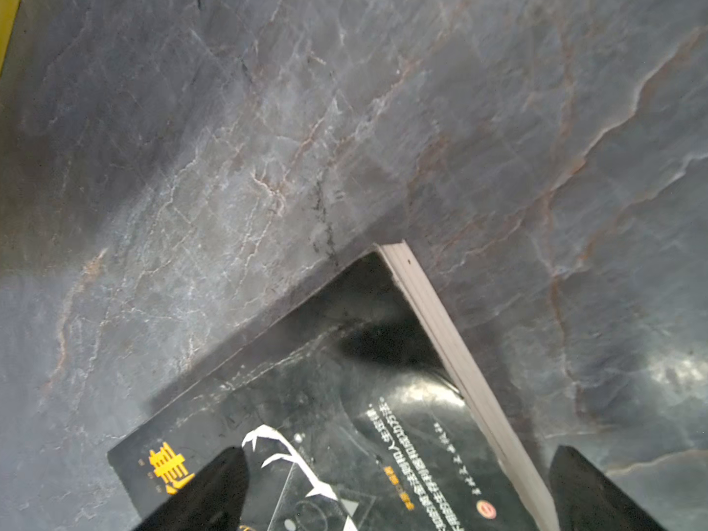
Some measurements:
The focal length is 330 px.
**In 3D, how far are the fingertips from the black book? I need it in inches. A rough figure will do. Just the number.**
1

